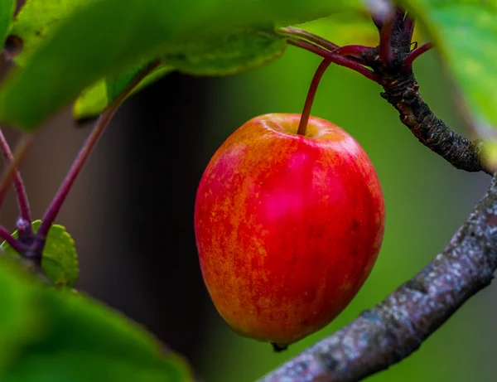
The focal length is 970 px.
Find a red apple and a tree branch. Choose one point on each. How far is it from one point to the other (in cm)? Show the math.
Red apple: at (287, 226), depth ≈ 17.9 cm
Tree branch: at (415, 103), depth ≈ 18.0 cm
Difference across the image ≈ 3.3 cm
Depth difference = 18.0 - 17.9 = 0.1 cm
Distance = sqrt(difference across the image^2 + depth difference^2) = sqrt(3.3^2 + 0.1^2) = 3.3 cm
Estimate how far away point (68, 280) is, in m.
0.204
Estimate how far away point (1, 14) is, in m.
0.183
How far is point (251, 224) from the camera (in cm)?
18.1
